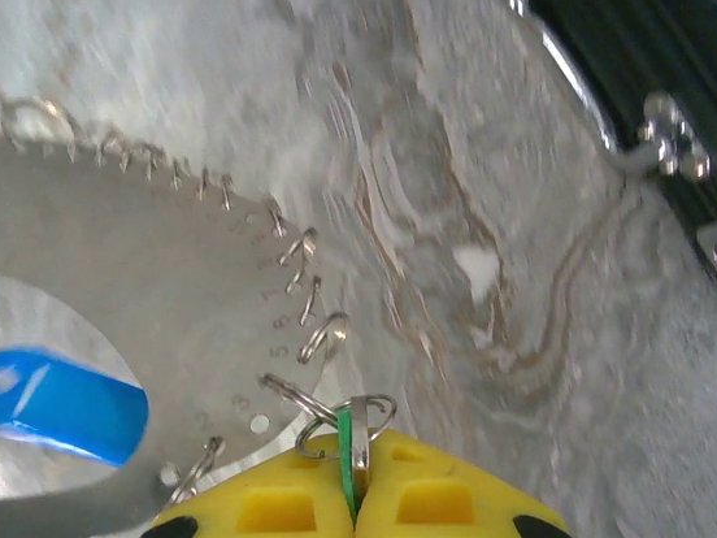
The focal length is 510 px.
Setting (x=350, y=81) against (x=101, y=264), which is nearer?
(x=101, y=264)

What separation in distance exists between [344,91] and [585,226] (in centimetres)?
11.5

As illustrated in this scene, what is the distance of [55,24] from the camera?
18.1 cm

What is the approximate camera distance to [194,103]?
0.616 ft

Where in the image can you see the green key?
(347, 439)

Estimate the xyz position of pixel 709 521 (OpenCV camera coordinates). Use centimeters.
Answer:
(14.0, 10.1, 20.3)

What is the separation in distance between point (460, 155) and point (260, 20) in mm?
97

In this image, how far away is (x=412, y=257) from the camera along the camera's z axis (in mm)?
196

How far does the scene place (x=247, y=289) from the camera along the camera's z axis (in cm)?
17.6

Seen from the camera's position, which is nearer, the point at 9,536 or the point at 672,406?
the point at 9,536

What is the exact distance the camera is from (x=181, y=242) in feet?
0.569

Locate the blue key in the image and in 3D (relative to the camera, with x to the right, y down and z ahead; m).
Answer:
(57, 406), at (-0.094, 0.043, 0.155)

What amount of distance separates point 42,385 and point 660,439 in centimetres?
22.9

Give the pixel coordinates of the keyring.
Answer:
(300, 250)

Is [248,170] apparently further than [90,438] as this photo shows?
Yes

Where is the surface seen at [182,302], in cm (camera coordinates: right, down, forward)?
(-5.9, 1.1, 17.0)

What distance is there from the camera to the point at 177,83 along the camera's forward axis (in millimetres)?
187

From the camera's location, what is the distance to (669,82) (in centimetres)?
18.7

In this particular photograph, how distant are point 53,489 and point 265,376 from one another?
0.240ft

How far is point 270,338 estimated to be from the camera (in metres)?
0.175
